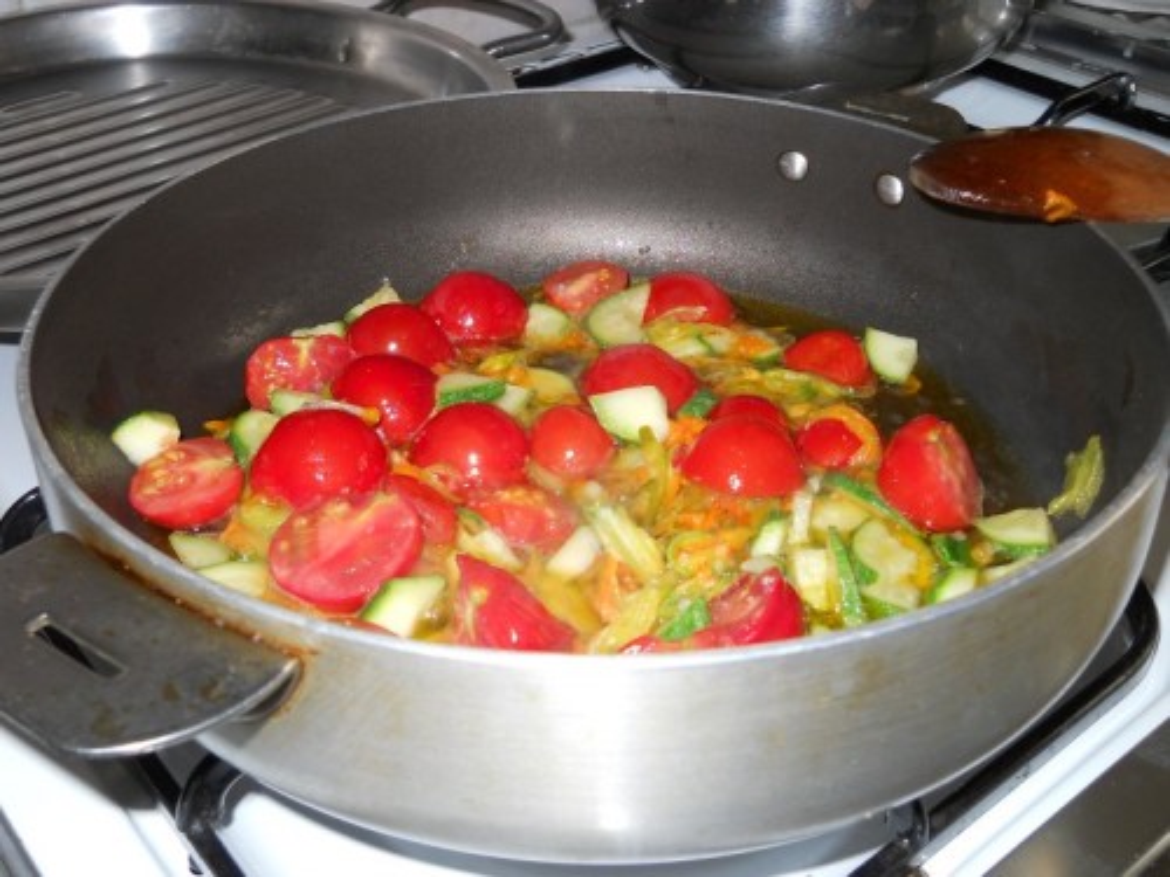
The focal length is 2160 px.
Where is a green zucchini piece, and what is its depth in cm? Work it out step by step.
Position in the image: (848, 583)
Edge pixels: (834, 529), (857, 625)
Apparent span = √((857 − 834)² + (625 − 529)²) = 99 px
Actual span ≈ 2.2 cm
Depth = focal length × actual span ÷ apparent span = 2160 × 2.2 ÷ 99 = 48.0 cm
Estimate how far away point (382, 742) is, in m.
0.38
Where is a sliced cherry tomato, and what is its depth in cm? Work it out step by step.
Position in the image: (740, 618)
Edge pixels: (625, 653), (799, 597)
Apparent span = √((799 − 625)² + (653 − 597)²) = 183 px
Actual span ≈ 3.8 cm
Depth = focal length × actual span ÷ apparent span = 2160 × 3.8 ÷ 183 = 44.9 cm
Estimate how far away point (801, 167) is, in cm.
57.9
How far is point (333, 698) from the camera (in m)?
0.37
